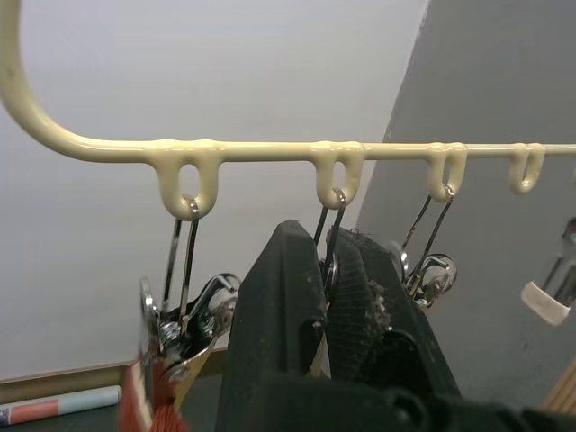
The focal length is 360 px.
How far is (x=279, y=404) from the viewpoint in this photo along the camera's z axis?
0.164 ft

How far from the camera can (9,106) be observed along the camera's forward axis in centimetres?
8.0

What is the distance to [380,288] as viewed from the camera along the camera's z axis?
0.071 metres

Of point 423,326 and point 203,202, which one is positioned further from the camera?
point 203,202

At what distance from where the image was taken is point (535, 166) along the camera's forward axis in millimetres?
158

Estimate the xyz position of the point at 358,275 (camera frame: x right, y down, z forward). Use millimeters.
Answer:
(15, 13, 76)

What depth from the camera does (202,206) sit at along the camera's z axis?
0.107 m

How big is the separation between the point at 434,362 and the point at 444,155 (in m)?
0.093

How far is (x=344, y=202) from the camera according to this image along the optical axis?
0.115 meters

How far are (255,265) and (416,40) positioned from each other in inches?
35.48

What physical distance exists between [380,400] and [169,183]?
78mm

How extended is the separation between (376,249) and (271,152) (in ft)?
0.145

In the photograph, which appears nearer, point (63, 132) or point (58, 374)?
point (63, 132)

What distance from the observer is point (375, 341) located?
2.53 inches

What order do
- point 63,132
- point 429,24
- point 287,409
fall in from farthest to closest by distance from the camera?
1. point 429,24
2. point 63,132
3. point 287,409

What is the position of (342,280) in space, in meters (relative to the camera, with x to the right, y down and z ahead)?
(0.012, 0.014, 0.081)

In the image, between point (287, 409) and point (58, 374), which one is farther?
point (58, 374)

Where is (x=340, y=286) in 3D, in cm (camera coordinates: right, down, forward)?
(1.1, 1.6, 7.9)

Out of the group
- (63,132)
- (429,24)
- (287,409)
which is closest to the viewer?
(287,409)

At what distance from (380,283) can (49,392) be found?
1.022 meters

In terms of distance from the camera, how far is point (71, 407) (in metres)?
0.829

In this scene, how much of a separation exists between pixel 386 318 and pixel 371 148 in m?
0.066

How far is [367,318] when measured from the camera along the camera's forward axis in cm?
6.7
